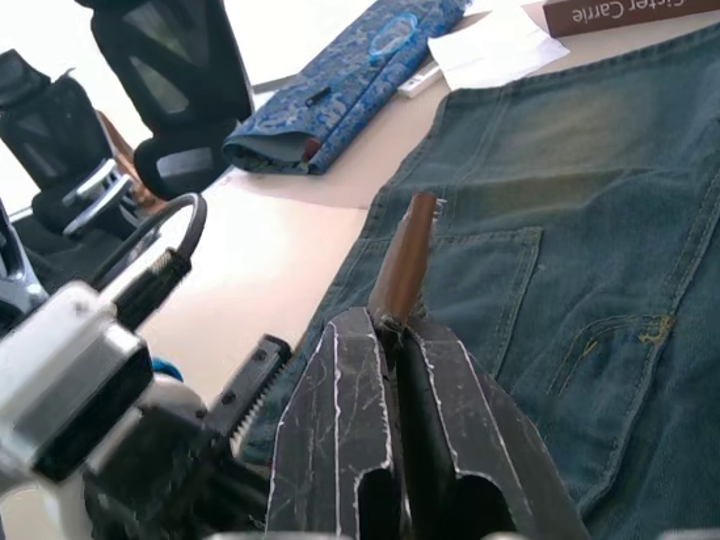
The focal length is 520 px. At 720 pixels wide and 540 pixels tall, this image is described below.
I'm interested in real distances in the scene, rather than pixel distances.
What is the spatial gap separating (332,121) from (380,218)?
21.5 centimetres

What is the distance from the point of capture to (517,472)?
2.34 inches

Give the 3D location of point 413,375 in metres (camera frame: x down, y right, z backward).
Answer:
(0.015, 0.008, -0.075)

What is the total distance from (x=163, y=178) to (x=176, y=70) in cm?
29.2

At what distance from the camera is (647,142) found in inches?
13.35

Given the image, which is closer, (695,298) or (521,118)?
(695,298)

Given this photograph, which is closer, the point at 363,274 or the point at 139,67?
the point at 363,274

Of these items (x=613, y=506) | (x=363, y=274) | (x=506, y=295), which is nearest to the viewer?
(x=613, y=506)

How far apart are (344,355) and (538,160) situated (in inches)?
13.93

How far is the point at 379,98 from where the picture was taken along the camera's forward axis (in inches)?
23.58

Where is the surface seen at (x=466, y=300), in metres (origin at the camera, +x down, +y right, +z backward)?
(0.019, 0.066, -0.321)

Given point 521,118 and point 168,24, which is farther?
point 168,24

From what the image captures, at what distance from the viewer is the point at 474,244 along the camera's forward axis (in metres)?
0.35

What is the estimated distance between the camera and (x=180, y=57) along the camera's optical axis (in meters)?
1.11

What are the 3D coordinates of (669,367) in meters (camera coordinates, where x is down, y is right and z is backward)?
(0.043, 0.137, -0.229)

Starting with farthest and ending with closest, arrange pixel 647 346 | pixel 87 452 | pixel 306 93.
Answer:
pixel 306 93 > pixel 647 346 > pixel 87 452

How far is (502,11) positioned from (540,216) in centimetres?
41.1

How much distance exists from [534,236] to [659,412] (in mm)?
138

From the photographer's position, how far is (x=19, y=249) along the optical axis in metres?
1.23

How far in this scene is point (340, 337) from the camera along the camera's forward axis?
78mm

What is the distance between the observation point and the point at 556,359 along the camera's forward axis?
262 millimetres

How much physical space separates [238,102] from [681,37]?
90.4 centimetres

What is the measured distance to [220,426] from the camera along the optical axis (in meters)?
0.17
